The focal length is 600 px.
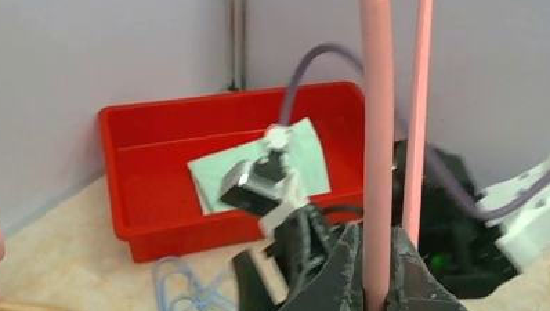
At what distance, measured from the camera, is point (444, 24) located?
36.02 inches

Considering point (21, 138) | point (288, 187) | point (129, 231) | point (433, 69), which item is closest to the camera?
point (288, 187)

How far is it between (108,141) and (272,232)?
20.63 inches

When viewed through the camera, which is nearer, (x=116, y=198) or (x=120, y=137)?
(x=116, y=198)

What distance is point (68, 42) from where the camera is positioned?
35.11 inches

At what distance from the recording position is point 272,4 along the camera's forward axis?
1108 mm

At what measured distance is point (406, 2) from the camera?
937 millimetres

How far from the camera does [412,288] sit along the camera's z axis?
0.099 metres

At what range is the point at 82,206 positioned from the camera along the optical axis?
0.938m

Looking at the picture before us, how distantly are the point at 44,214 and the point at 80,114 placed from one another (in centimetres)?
15.8

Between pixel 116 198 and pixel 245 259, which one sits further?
pixel 116 198

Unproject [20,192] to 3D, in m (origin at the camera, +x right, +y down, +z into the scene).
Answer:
(-0.360, 0.054, 0.927)

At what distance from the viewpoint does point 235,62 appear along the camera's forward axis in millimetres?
1218

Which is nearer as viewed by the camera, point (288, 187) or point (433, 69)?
point (288, 187)

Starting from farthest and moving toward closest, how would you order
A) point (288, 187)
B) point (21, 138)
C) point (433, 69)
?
point (433, 69) → point (21, 138) → point (288, 187)

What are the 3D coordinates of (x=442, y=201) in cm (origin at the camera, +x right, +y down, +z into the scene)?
(13.3, 3.6, 45.8)

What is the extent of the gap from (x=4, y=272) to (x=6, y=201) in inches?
4.73

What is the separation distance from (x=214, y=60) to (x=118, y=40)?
249 millimetres

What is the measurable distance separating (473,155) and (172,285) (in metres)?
0.537

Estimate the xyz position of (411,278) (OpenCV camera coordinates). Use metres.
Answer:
(0.025, 0.022, 0.105)

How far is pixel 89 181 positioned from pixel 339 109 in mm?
438

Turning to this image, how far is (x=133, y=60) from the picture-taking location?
3.305ft

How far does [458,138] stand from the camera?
3.285 ft
